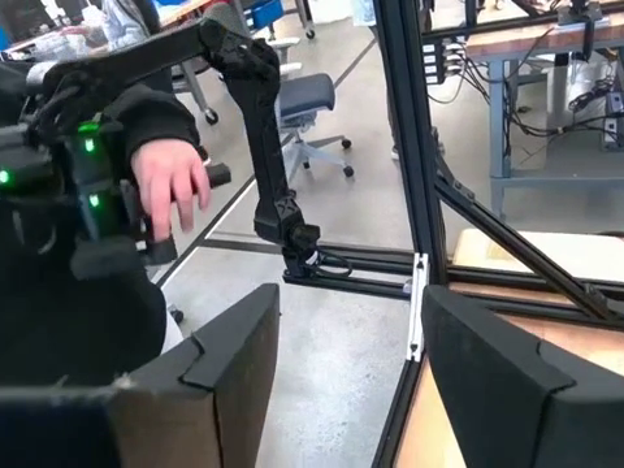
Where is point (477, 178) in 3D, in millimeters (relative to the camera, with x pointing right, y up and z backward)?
(864, 289, -2189)

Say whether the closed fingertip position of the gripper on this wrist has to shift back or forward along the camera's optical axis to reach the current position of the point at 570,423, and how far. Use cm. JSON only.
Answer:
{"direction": "back", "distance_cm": 5.6}

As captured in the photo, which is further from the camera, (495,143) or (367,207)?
(367,207)

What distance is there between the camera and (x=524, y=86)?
2713mm

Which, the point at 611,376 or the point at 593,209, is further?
the point at 593,209

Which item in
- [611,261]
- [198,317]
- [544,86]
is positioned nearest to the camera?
[611,261]

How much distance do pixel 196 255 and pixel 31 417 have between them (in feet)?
8.22

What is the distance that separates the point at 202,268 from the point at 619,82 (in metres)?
2.39

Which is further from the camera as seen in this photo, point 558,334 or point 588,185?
point 588,185

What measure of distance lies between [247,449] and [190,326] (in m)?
2.05

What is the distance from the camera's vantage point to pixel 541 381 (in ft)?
0.20

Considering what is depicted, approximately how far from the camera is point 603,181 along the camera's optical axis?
1.65 metres

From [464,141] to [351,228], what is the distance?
2.999 ft

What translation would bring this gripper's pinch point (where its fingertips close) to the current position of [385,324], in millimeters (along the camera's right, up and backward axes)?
(285, -345, -1595)

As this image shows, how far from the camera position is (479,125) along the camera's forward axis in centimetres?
261.3

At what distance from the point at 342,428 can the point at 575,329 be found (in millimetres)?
1029

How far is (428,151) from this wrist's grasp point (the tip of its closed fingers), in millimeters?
431

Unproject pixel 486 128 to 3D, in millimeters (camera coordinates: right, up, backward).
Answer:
(1066, 647, -2554)

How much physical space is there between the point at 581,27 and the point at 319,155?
1.66 metres

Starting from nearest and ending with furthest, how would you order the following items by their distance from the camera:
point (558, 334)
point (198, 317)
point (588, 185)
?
point (558, 334) < point (588, 185) < point (198, 317)

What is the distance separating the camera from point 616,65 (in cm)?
225.8

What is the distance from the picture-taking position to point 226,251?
2408 mm

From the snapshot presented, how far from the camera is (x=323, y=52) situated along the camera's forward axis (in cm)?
475.5

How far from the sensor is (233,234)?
2.53m

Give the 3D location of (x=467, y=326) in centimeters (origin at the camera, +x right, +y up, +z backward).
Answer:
(2.9, -1.8, -8.0)

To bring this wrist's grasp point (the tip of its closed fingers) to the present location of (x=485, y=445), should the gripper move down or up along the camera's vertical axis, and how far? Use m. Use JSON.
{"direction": "down", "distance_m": 0.020}

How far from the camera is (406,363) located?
598 mm
